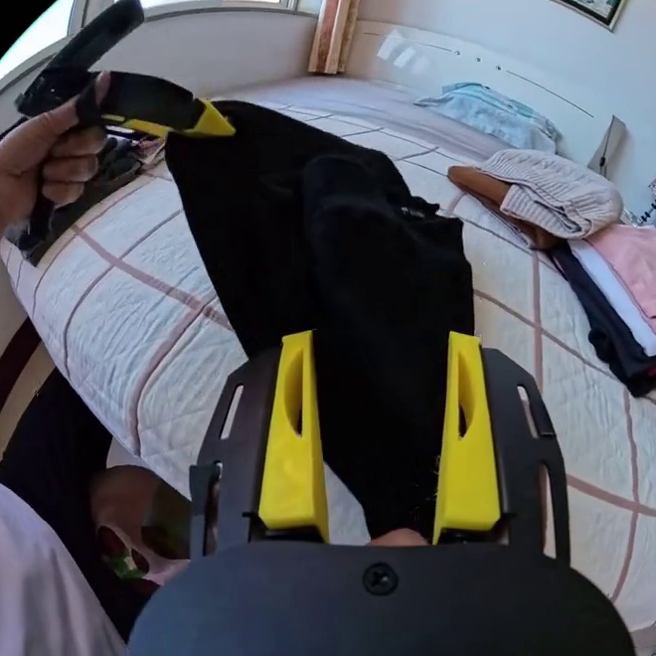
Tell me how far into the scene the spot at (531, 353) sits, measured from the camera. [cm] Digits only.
29.6
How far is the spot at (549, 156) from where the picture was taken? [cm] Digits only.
47.9
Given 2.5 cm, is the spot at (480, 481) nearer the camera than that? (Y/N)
N.
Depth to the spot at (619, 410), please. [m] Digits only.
0.242
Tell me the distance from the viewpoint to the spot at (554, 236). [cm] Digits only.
41.5
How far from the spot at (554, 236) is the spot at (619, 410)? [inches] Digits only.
13.9
